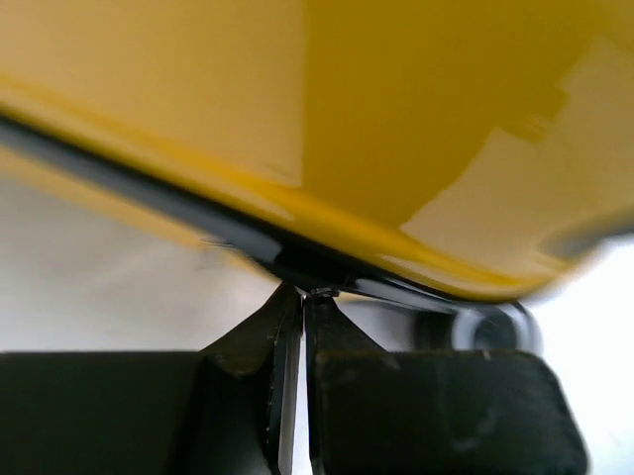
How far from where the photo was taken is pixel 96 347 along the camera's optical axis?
19.9cm

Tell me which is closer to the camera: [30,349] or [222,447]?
[222,447]

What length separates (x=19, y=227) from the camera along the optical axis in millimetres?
203

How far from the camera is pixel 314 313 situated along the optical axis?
4.08 inches

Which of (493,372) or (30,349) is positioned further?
(30,349)

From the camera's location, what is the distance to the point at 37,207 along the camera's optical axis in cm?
20.7

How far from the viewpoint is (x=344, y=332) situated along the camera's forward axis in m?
0.090

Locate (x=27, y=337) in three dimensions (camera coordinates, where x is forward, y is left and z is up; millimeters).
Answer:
(192, 147, -48)

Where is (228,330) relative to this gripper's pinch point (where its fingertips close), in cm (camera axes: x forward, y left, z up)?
(6.7, 4.5, -3.3)

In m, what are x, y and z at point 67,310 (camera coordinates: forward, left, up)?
(0.200, 0.131, -0.035)

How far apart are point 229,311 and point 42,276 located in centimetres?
9.8

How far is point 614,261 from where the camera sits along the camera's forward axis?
297 mm

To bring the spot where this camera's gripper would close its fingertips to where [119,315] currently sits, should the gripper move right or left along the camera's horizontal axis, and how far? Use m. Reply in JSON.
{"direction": "left", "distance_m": 0.101}

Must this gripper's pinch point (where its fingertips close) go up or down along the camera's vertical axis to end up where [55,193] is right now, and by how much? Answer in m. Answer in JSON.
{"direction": "up", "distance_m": 0.044}

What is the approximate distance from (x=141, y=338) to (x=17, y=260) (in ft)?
0.246

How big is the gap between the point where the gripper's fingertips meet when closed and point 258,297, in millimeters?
83

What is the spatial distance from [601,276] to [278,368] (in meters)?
0.306

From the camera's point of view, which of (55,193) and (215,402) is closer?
(215,402)

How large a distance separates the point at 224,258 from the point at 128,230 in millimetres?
55

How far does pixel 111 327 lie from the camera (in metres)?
0.203

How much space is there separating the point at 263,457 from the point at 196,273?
0.523 ft

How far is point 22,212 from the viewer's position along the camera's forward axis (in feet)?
0.673

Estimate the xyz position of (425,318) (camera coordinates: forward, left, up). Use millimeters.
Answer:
(241, -66, -47)

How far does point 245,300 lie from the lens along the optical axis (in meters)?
0.223

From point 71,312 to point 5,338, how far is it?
0.100ft
